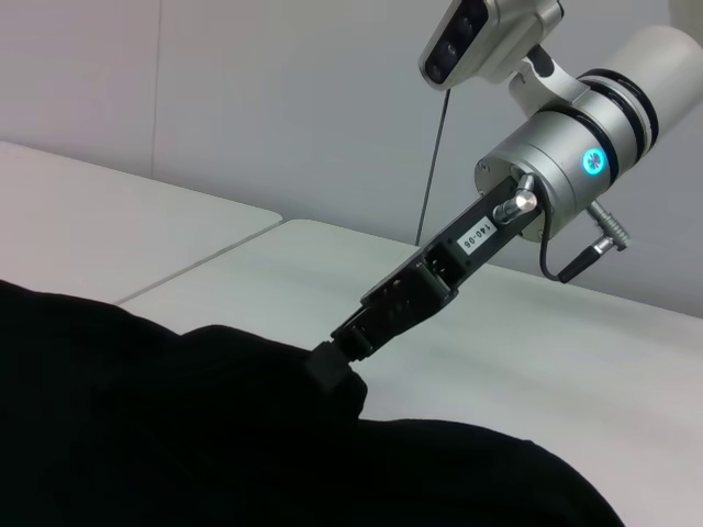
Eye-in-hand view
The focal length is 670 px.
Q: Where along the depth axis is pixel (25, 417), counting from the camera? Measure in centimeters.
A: 37.1 centimeters
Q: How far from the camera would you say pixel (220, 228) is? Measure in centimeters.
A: 74.7 centimeters
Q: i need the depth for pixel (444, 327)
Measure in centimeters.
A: 58.7 centimeters
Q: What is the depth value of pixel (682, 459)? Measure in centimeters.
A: 44.3 centimeters
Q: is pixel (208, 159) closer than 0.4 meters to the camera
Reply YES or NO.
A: NO
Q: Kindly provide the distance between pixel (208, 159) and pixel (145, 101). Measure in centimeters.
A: 11.0 centimeters
